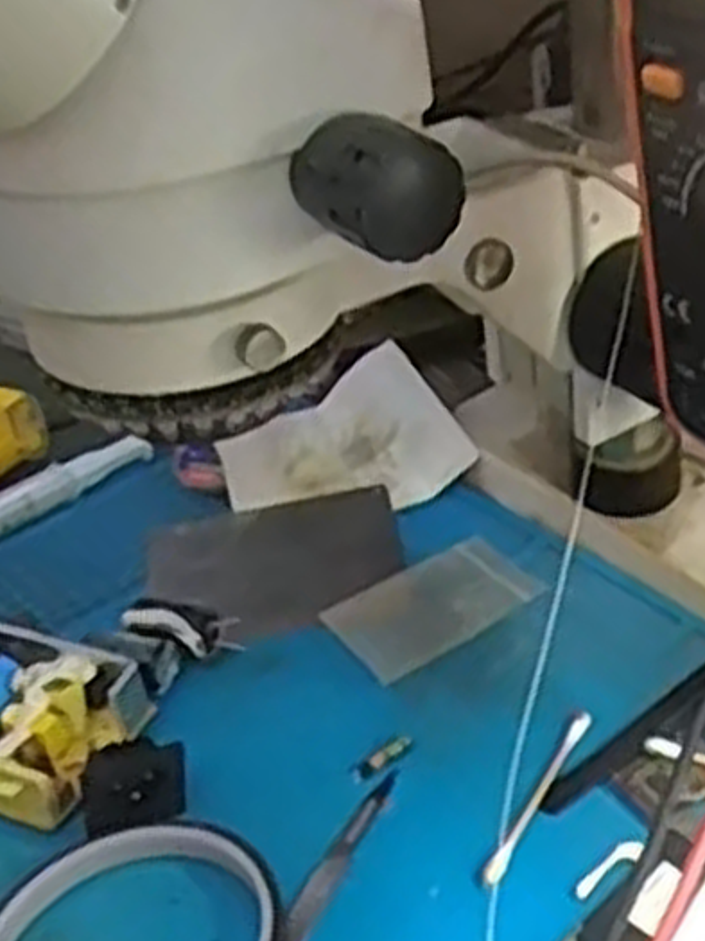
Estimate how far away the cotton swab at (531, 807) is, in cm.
41.8
